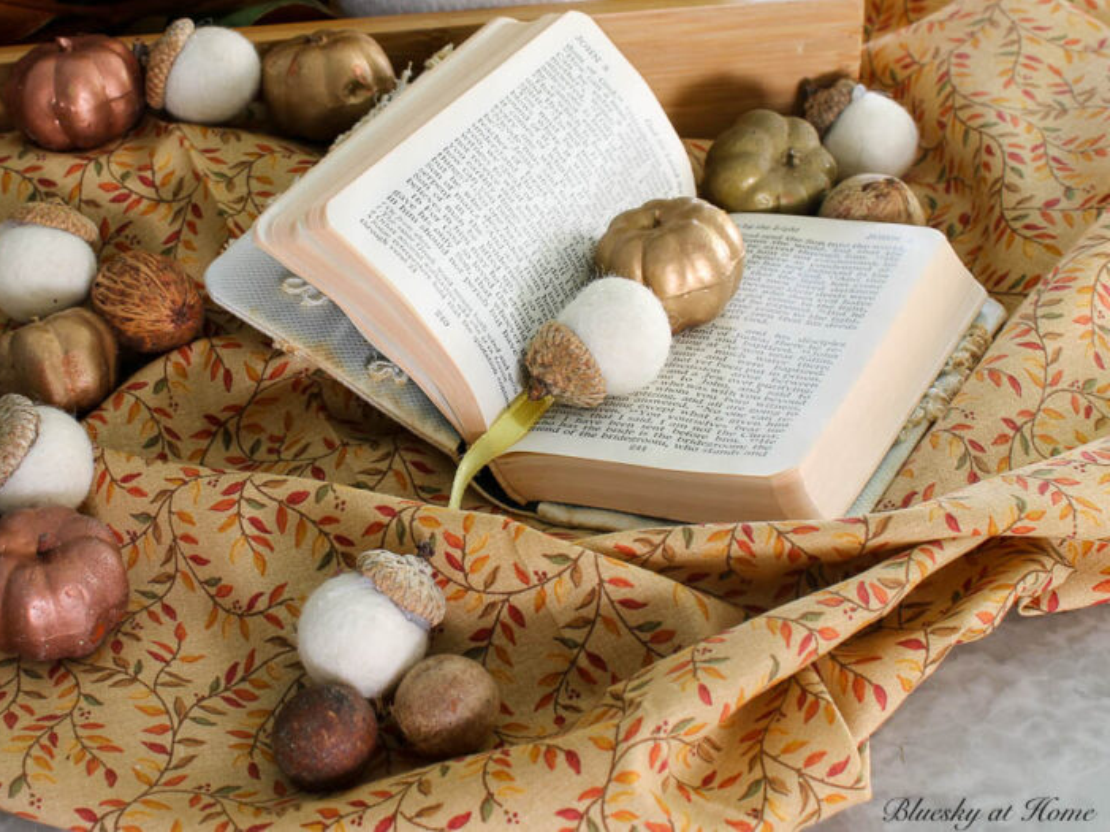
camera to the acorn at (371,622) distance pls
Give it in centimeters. Its depth is about 63.2 centimeters.
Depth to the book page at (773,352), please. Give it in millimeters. The depth is 731 millimeters.
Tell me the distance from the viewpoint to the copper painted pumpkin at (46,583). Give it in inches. I'd say 25.1 inches.
